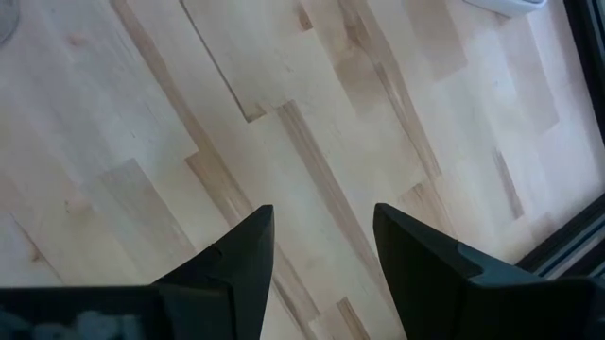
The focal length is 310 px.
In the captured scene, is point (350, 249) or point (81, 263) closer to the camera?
point (81, 263)

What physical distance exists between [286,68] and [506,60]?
23.3cm

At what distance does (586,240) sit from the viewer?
346 millimetres

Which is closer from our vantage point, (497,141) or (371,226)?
(371,226)

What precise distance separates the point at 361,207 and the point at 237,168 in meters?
0.118

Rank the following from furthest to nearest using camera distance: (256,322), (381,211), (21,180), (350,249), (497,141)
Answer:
(497,141), (350,249), (21,180), (381,211), (256,322)

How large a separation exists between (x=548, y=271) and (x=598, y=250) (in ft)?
0.282

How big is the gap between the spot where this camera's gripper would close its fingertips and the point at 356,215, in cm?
18.1

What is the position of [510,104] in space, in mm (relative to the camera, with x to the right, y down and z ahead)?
(220, -70, 320)

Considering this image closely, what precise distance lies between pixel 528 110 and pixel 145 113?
376mm

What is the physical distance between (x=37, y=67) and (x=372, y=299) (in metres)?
0.330

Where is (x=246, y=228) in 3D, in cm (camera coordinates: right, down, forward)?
(-1.5, 1.6, 8.5)

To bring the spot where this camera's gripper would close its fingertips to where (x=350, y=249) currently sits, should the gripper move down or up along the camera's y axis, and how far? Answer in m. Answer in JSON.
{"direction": "down", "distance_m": 0.055}

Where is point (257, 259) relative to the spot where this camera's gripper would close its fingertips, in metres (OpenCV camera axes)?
(-0.021, 0.004, -0.033)

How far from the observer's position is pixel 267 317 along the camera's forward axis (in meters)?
0.270

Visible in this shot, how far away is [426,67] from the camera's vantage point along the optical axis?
28.9 cm

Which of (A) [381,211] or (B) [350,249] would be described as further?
(B) [350,249]

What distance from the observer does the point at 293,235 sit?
0.269m

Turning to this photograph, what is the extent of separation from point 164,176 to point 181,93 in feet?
0.211

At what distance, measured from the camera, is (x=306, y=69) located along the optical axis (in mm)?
258

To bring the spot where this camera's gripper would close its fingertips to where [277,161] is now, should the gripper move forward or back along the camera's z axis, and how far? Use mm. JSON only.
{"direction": "forward", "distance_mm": 150}

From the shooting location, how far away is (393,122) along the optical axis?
0.285 metres

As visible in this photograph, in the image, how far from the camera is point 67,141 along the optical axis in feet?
0.708

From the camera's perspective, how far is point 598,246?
362 millimetres

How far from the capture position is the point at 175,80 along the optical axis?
23.1cm

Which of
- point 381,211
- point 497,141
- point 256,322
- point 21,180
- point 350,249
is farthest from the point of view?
point 497,141

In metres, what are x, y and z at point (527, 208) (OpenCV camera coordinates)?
(0.252, 0.042, 0.339)
